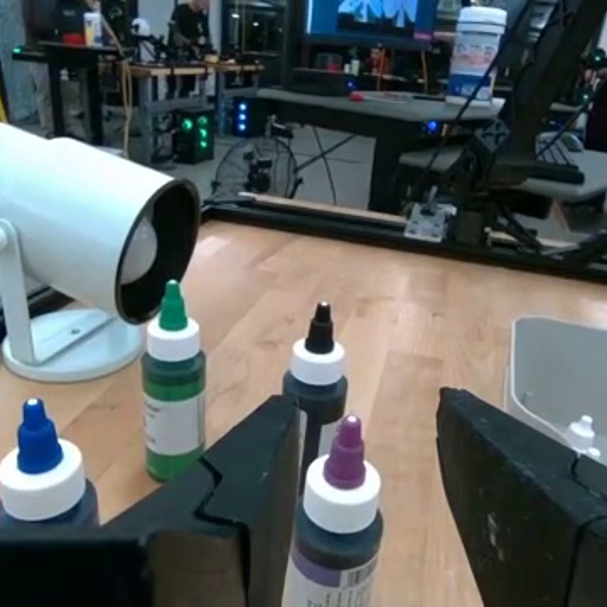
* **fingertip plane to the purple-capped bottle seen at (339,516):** 5 centimetres
